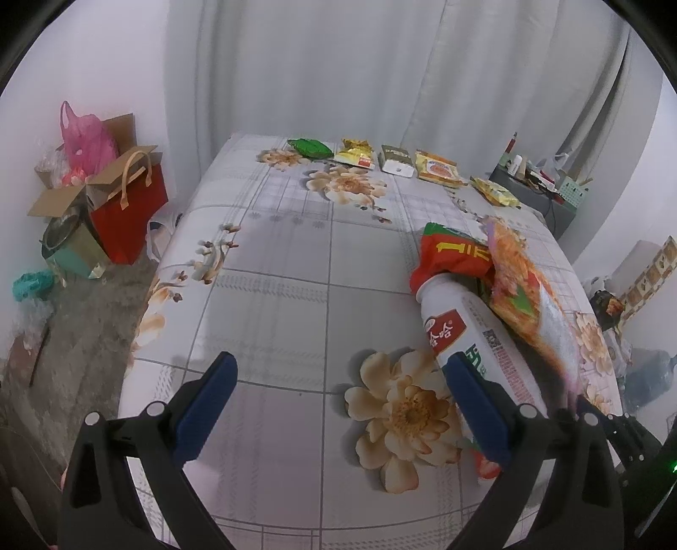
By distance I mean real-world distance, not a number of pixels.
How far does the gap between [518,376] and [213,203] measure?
35.0cm

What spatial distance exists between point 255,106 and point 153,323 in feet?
3.199

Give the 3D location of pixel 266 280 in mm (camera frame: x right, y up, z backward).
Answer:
(-64, 4, -223)

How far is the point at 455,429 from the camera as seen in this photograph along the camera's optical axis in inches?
6.44

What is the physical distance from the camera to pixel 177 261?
0.218 m

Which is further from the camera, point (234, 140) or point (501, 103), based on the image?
point (501, 103)

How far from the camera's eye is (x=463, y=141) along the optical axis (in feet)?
2.872

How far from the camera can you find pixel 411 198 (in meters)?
0.373

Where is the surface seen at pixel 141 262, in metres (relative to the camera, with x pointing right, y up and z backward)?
(-0.741, 0.082, -0.774)

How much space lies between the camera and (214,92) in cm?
75.7

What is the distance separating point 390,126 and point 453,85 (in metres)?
0.322

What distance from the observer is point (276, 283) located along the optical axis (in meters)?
0.224

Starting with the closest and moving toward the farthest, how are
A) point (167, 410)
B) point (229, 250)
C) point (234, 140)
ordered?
1. point (167, 410)
2. point (229, 250)
3. point (234, 140)

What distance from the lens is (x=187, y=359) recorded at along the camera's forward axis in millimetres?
163

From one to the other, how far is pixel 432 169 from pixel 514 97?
32.61 inches

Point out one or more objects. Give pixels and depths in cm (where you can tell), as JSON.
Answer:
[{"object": "cluttered side table", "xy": [541, 186], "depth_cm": 91.6}, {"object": "bottle", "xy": [478, 339], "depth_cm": 15.3}, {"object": "red wrapper", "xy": [457, 258], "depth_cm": 19.0}, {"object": "red gift bag", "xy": [127, 212], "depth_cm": 66.9}, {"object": "cardboard box", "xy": [63, 195]}]

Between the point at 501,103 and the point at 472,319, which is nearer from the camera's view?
the point at 472,319

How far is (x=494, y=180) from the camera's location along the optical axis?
0.960 meters
